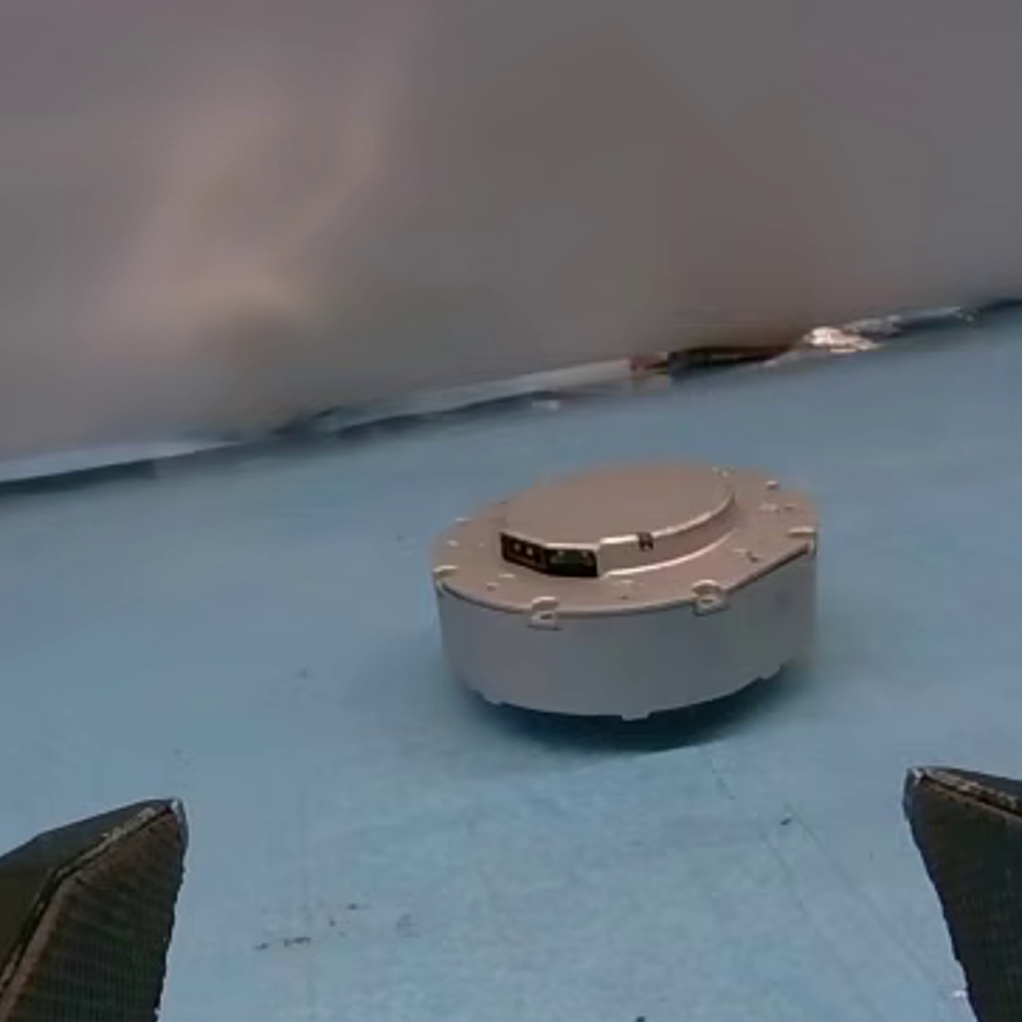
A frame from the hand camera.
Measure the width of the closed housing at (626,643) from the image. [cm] Roughly 9.2 cm.
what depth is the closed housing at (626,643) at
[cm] Roughly 25.5 cm.
